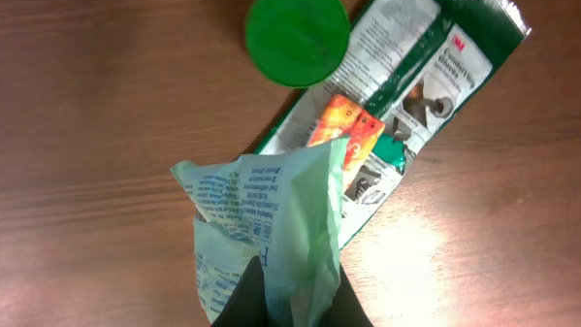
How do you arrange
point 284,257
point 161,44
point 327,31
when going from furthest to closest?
point 161,44
point 327,31
point 284,257

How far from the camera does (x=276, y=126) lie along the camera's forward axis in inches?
11.55

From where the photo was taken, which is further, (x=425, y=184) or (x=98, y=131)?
(x=425, y=184)

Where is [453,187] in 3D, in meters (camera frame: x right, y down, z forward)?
(0.175, 0.026, 0.338)

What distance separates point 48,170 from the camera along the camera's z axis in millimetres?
286

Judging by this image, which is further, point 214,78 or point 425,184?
point 425,184

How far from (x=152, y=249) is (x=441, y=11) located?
13.99 inches

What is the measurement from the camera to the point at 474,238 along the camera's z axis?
1.186 feet

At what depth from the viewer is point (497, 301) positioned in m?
0.396

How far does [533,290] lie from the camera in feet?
1.302

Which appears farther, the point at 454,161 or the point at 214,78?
the point at 454,161

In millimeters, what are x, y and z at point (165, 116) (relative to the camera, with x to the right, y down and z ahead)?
(-113, -42, 283)

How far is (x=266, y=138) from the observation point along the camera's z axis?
0.968 feet

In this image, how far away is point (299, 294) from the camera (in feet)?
0.229

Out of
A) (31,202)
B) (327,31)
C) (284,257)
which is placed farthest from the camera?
(31,202)

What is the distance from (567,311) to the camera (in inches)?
16.36

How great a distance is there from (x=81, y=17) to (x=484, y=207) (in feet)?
1.417

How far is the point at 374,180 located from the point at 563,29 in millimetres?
231

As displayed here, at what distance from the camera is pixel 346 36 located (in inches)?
7.96

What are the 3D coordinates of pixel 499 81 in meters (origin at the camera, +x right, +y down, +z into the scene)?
(0.205, -0.081, 0.306)

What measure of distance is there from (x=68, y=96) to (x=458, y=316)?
49.3 centimetres

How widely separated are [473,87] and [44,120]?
39.1 centimetres

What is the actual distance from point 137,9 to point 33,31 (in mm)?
86
